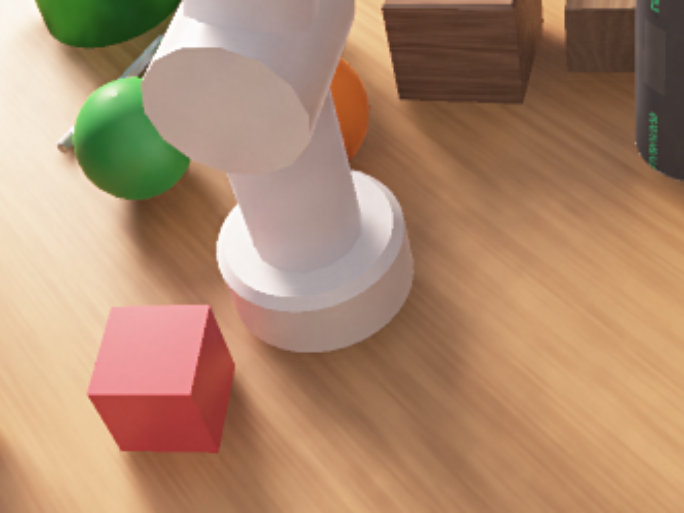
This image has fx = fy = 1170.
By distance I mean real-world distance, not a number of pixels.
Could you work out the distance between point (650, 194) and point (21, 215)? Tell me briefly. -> 289 mm
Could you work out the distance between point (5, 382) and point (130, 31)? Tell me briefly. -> 227 mm
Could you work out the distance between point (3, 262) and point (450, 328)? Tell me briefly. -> 215 mm
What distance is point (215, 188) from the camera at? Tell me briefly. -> 548 mm.
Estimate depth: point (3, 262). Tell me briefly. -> About 542 mm from the camera.
